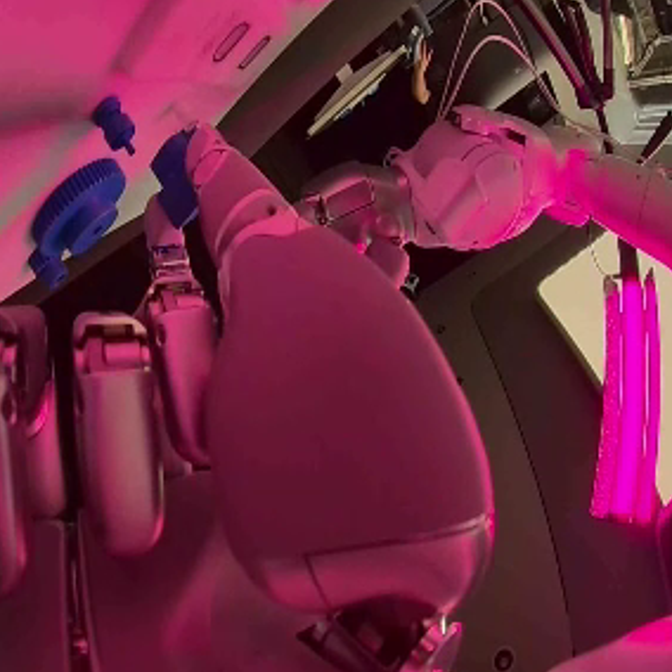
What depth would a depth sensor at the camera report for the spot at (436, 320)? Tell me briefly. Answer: Roughly 2.64 m from the viewpoint.
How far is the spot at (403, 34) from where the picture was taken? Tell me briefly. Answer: Approximately 1.15 m.
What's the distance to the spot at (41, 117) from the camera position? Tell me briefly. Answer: Maybe 0.06 m.
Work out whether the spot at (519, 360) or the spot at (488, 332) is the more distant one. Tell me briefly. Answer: Farther: the spot at (488, 332)
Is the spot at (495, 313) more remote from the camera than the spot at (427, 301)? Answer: no
